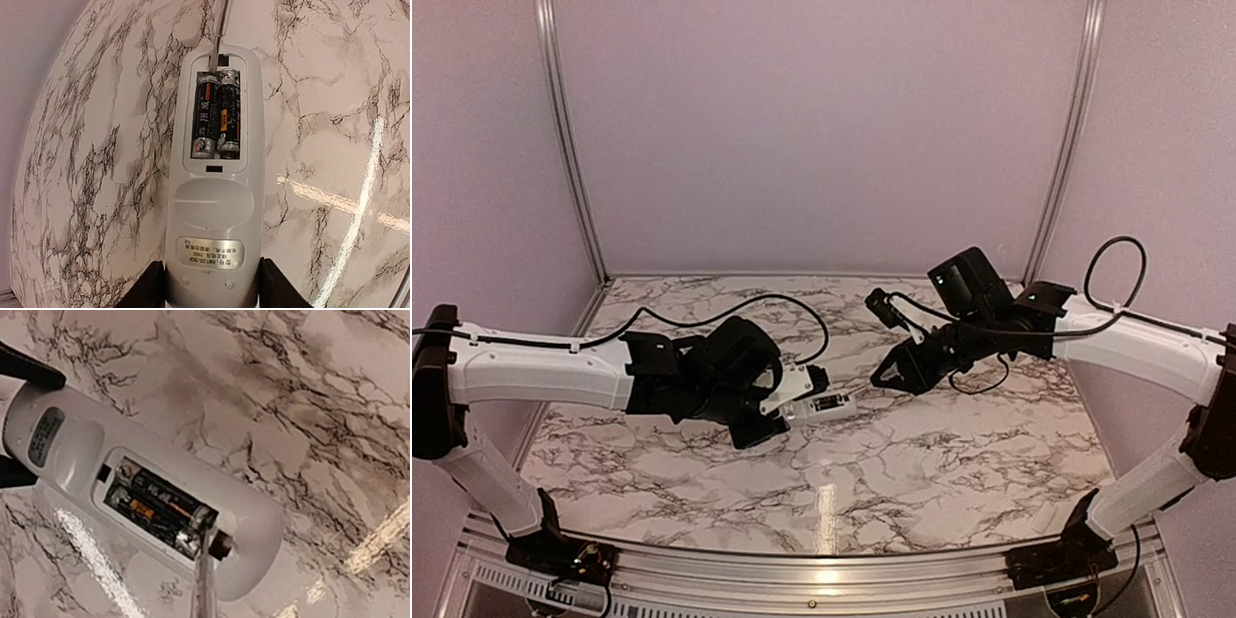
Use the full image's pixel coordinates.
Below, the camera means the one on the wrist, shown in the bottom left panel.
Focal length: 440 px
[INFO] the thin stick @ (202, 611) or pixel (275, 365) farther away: pixel (275, 365)
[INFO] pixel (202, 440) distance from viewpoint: 30.4 centimeters
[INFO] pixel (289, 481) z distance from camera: 28.0 centimeters
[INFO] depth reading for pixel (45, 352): 37.2 centimeters
